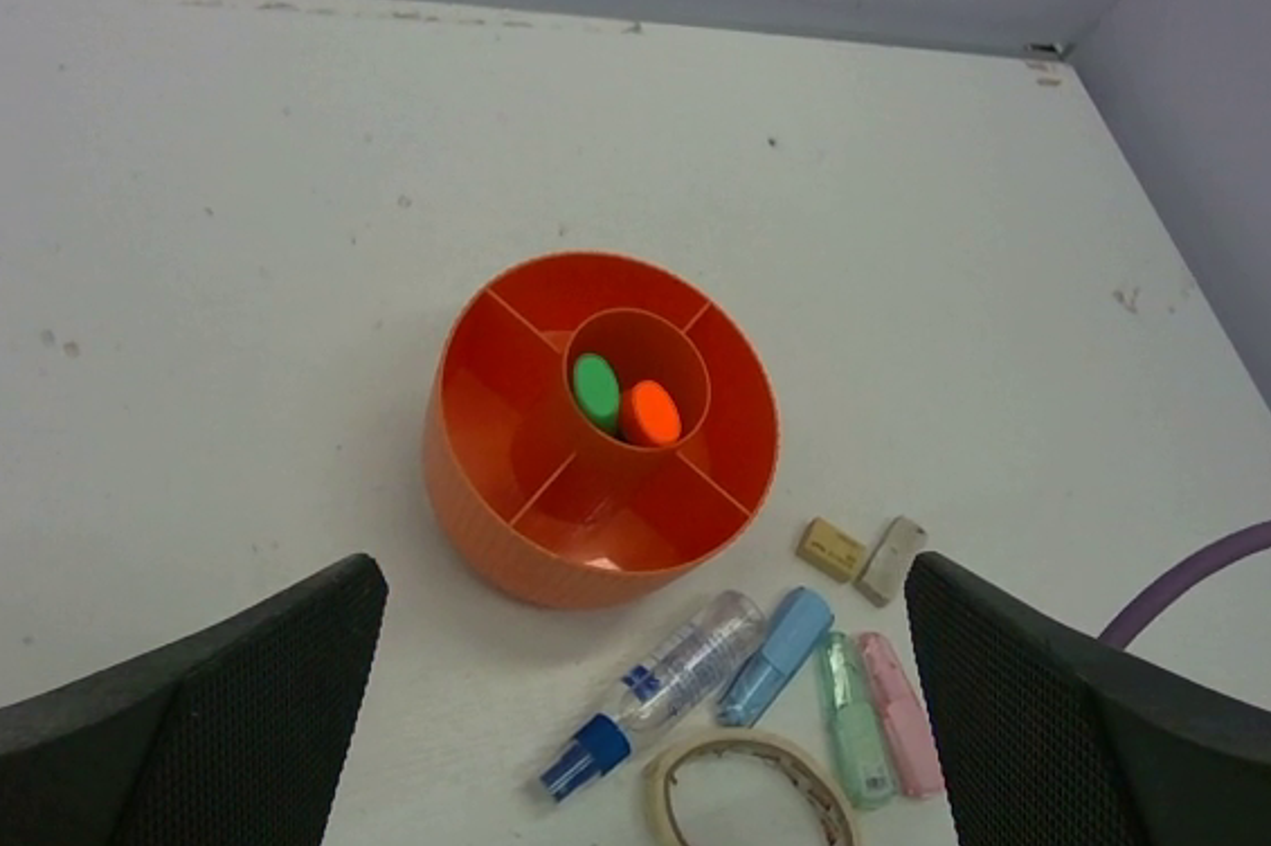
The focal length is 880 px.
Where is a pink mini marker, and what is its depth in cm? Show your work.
Pixel: (900, 712)
Endpoints: (877, 633), (926, 794)
Size in the image = sqrt((926 - 877)^2 + (794 - 633)^2) = 168 px
True size: about 8.3 cm
Depth = focal length * true size / size in the image = 880 * 8.3 / 168 = 43.5 cm
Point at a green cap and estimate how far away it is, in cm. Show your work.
Pixel: (595, 390)
Endpoints: (596, 354), (596, 426)
Size in the image = 426 - 354 = 72 px
True size: about 2.7 cm
Depth = focal length * true size / size in the image = 880 * 2.7 / 72 = 33.0 cm
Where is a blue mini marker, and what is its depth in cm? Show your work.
Pixel: (772, 655)
Endpoints: (724, 723), (820, 595)
Size in the image = sqrt((820 - 724)^2 + (723 - 595)^2) = 160 px
True size: about 8.4 cm
Depth = focal length * true size / size in the image = 880 * 8.4 / 160 = 46.2 cm
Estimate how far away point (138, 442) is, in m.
0.383
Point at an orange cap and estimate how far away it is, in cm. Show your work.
Pixel: (651, 412)
Endpoints: (633, 384), (664, 447)
Size in the image = sqrt((664 - 633)^2 + (447 - 384)^2) = 70 px
True size: about 2.6 cm
Depth = focal length * true size / size in the image = 880 * 2.6 / 70 = 32.7 cm
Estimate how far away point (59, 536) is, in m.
0.357
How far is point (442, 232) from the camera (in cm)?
48.6
